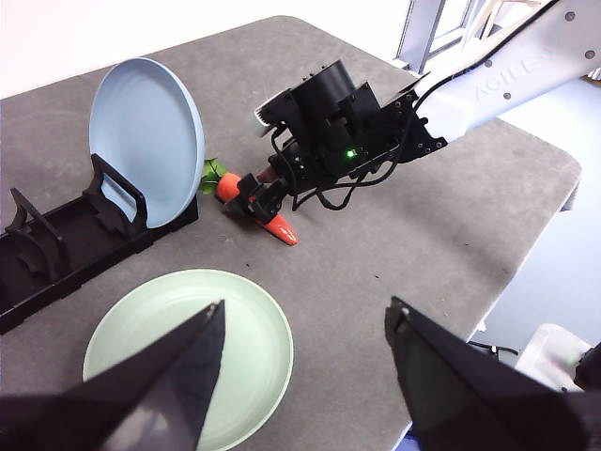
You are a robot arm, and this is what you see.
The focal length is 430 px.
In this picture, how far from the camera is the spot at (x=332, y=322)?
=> 495 mm
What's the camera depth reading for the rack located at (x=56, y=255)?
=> 488 mm
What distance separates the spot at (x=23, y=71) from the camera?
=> 699 mm
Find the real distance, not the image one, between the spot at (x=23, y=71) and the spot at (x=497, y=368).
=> 840 mm
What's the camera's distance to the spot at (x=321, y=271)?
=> 543 mm
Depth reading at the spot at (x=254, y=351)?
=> 450 mm
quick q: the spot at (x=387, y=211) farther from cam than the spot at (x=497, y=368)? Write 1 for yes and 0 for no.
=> 1
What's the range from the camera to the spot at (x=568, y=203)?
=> 726 mm
